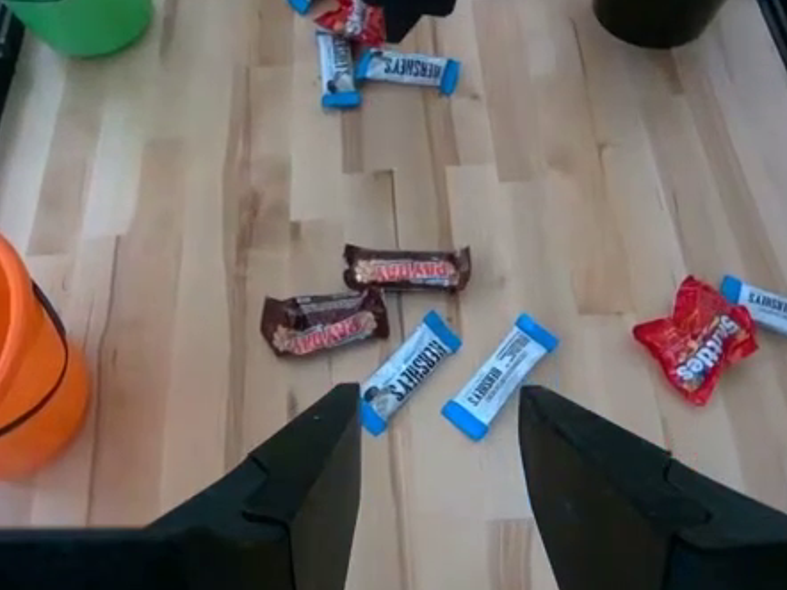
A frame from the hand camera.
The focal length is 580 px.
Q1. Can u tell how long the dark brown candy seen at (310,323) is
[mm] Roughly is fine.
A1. Around 92 mm.

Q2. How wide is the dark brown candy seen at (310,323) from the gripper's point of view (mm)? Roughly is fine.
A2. Around 38 mm.

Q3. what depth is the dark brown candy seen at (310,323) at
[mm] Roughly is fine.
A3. Around 419 mm.

